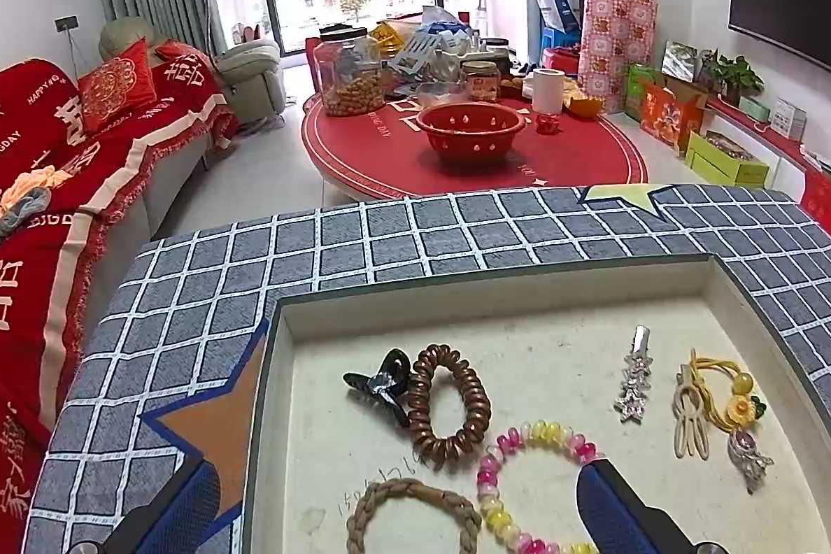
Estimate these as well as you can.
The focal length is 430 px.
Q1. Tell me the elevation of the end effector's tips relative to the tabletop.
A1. 2.7 inches

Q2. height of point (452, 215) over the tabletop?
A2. 0.0 inches

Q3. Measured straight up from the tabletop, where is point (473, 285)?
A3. 1.1 inches

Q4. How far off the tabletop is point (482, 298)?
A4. 0.8 inches

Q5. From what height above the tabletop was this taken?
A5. 7.4 inches

